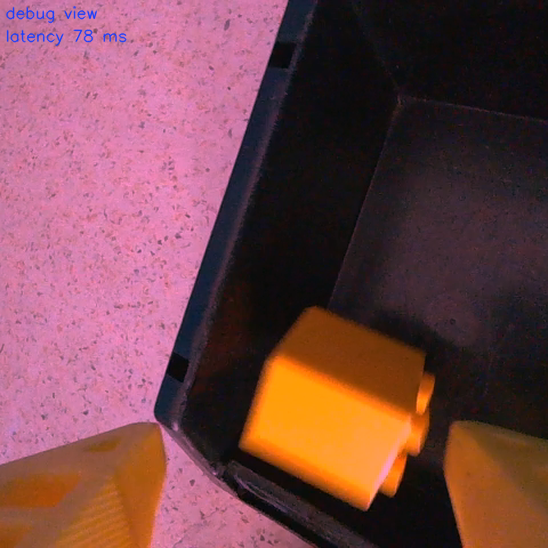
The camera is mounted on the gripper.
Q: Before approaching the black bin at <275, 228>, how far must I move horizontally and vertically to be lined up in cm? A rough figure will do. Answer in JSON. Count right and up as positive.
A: {"right_cm": -1, "up_cm": 3}
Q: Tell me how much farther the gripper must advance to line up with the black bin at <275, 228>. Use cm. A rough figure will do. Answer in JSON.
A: {"answer_cm": 6}
